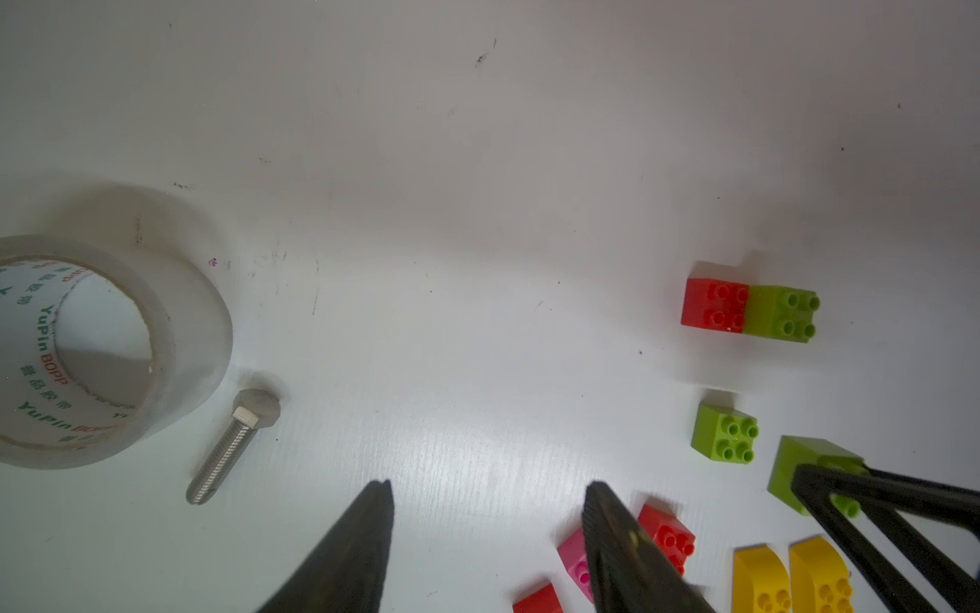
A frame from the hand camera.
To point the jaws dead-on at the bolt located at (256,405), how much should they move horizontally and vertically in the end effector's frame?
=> Left by 12.8 cm / down by 4.3 cm
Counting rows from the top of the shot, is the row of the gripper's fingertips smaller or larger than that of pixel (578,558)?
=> Smaller
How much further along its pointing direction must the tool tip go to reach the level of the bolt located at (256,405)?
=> About 8.3 cm
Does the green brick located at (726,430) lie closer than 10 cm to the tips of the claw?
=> No
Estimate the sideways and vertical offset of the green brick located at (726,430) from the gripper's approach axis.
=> Right by 16.5 cm / down by 9.1 cm
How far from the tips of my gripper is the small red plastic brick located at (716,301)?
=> About 21.4 cm
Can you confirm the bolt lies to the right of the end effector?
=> No
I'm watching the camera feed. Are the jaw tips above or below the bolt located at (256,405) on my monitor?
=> Below
